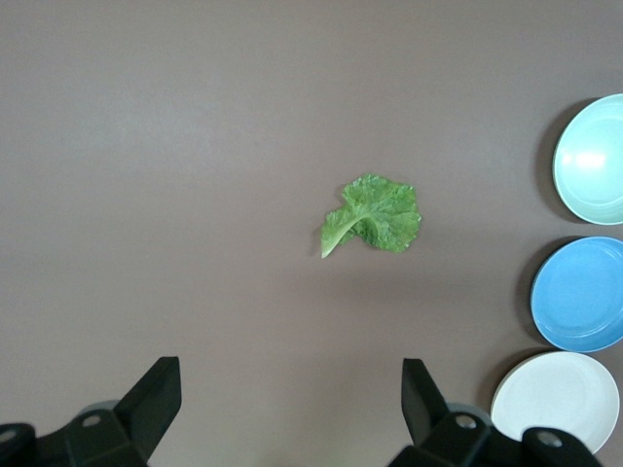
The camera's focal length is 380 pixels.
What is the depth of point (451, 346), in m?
0.643
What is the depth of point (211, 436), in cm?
64.7
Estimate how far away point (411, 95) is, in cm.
57.1
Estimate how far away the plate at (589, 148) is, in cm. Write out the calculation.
Real size ≈ 17.8 cm
Edge pixels: (587, 105), (587, 221)
Size in pixels = 221 - 105 = 116 px
Distance = focal length · real size / size in pixels = 380 · 17.8 / 116 = 58.3 cm
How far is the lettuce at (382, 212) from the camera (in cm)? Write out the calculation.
Real size ≈ 14.2 cm
Edge pixels: (326, 217), (416, 210)
Size in pixels = √((416 - 326)² + (217 - 210)²) = 90 px
Distance = focal length · real size / size in pixels = 380 · 14.2 / 90 = 60.0 cm
